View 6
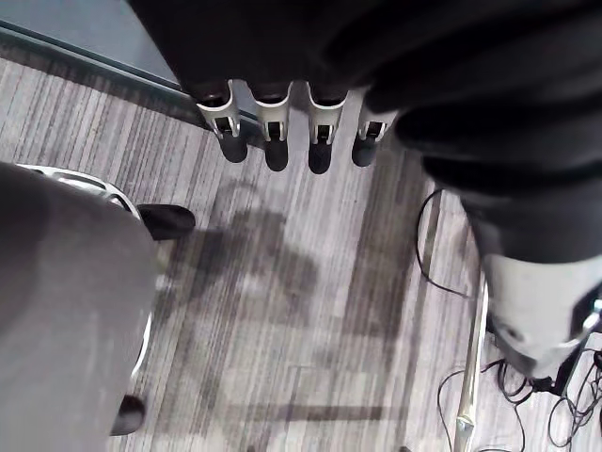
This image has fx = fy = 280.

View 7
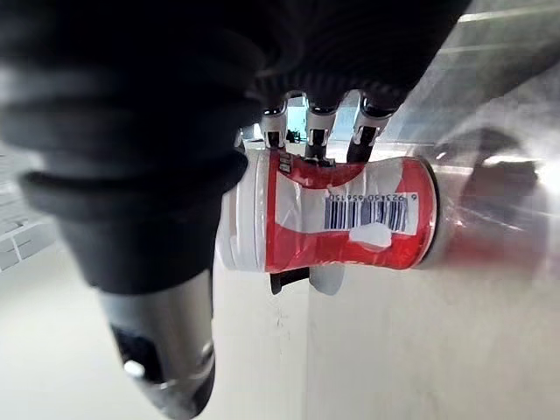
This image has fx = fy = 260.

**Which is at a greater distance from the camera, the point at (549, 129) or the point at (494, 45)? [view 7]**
point at (494, 45)

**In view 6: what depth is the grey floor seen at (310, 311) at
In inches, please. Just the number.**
26.0

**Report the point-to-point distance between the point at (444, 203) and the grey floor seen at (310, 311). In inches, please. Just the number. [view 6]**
18.6

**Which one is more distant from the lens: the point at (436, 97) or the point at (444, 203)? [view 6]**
point at (444, 203)

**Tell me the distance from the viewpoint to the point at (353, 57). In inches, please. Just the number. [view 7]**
2.7

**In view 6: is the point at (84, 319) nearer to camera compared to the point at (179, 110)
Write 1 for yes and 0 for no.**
1

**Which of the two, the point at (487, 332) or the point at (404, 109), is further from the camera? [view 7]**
point at (404, 109)

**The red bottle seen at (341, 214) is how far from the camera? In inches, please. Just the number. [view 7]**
5.5

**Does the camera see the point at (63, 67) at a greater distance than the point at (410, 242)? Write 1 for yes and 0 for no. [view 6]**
0

